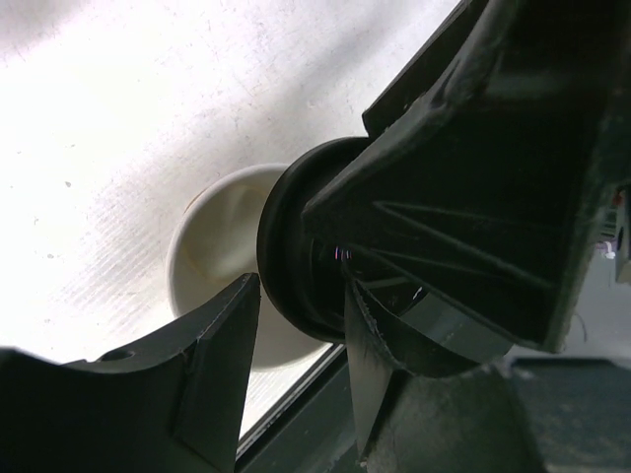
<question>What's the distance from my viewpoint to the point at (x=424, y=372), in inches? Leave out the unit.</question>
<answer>2.5</answer>
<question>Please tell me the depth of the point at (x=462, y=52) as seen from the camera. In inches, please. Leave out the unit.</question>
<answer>2.5</answer>
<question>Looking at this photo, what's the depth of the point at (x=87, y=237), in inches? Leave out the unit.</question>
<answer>8.2</answer>
